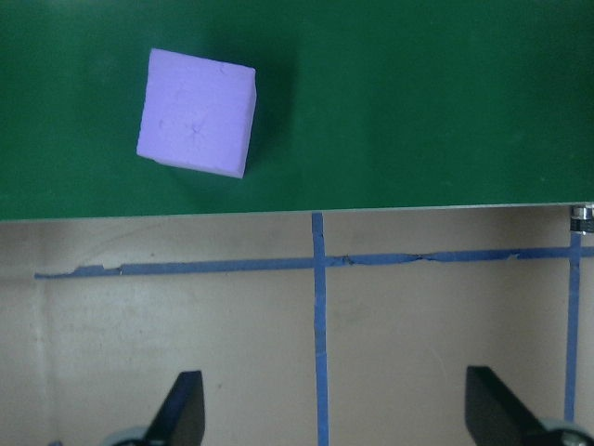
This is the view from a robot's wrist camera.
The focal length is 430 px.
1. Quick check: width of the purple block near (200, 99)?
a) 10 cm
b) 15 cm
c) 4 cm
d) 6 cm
d
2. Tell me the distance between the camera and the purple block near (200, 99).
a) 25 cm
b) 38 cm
a
